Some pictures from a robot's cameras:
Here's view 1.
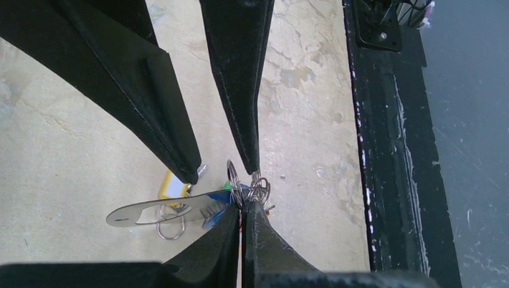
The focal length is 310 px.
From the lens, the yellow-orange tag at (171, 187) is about 286 millimetres away.
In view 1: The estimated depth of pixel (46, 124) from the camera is 276 millimetres.
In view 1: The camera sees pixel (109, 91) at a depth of 88 millimetres.
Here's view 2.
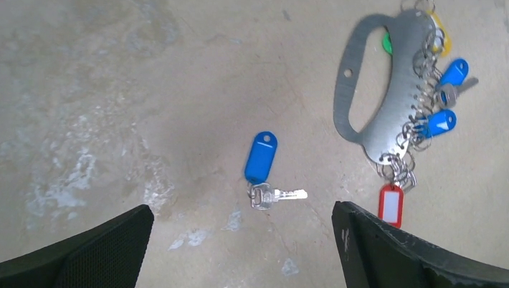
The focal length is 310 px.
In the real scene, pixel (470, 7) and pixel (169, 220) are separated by 363 millimetres, point to point.
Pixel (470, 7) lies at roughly 311 millimetres from the camera.
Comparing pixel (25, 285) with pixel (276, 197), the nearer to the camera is pixel (25, 285).
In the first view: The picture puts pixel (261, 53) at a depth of 89 millimetres.
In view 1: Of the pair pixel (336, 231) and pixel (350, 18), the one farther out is pixel (350, 18).
